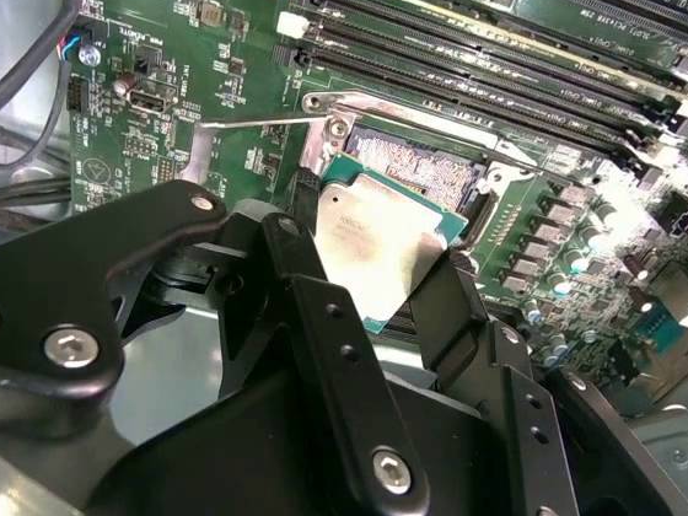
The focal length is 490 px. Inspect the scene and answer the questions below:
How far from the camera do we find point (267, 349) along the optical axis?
9.6 cm

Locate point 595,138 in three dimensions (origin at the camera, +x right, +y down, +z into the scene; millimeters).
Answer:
(102, -49, 197)

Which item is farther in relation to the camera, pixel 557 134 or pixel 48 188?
pixel 48 188

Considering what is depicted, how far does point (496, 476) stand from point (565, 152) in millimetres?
161

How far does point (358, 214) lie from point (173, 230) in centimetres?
6.2

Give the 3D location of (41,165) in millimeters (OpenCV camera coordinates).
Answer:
(-145, -44, 230)

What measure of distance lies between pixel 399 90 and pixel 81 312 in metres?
0.151

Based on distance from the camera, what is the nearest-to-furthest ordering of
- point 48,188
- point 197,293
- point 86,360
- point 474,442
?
1. point 86,360
2. point 474,442
3. point 197,293
4. point 48,188

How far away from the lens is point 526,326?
0.805 feet

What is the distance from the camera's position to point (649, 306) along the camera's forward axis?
23.6 cm

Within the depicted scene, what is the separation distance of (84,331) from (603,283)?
0.242m

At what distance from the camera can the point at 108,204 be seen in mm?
94

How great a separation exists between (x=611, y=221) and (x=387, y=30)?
128mm

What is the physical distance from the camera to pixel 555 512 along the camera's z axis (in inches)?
2.87

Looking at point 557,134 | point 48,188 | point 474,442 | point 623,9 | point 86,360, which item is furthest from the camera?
point 48,188

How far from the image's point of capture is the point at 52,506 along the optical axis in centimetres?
5.9

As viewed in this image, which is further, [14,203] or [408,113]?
[14,203]

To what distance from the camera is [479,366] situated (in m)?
0.114

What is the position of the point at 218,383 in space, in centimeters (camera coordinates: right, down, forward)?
(-5.8, 5.8, 22.2)

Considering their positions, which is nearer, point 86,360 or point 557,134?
point 86,360

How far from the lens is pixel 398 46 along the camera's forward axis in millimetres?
178

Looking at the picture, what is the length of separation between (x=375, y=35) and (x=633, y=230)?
0.149 m

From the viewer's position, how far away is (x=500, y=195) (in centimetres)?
21.1
